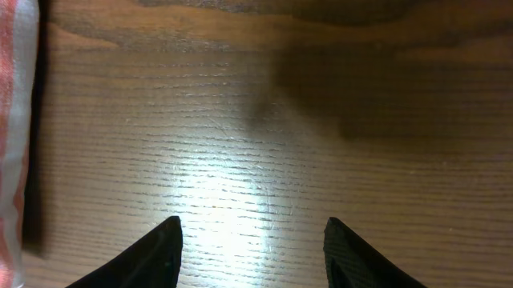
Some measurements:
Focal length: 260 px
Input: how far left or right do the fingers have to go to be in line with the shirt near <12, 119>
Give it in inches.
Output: 5.6 to the left
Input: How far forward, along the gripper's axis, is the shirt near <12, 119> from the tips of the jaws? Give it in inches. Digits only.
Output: 2.8
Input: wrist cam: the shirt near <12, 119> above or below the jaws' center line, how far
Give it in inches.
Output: 0.8 up
